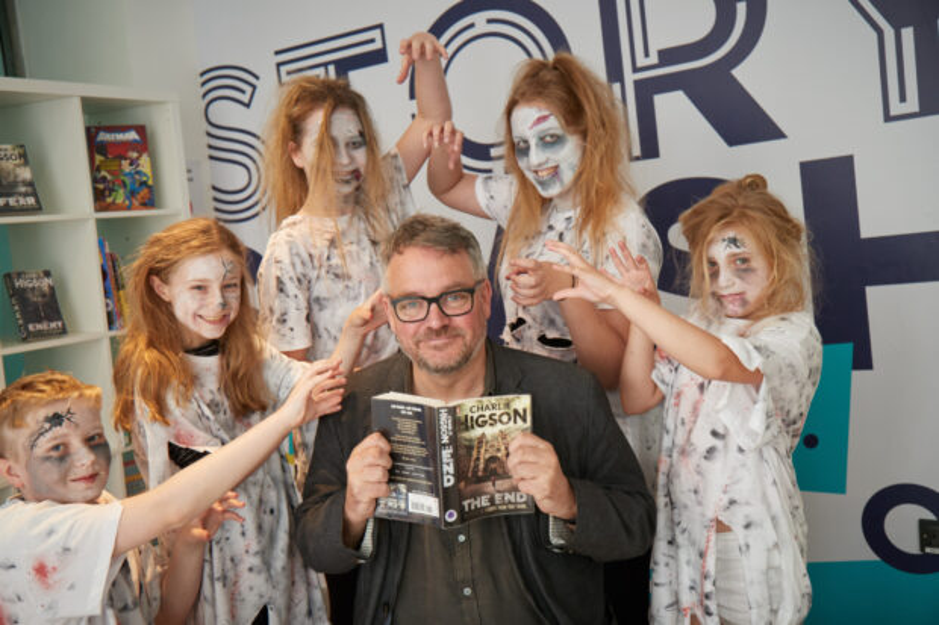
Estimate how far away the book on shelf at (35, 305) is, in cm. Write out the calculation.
Endpoints: (25, 270), (45, 339)
True size ≈ 31.7 cm
Size in the image = √((45 - 25)² + (339 - 270)²) = 72 px
Focal length ≈ 830 px
Depth = focal length × true size / size in the image = 830 × 31.7 / 72 = 365.4 cm
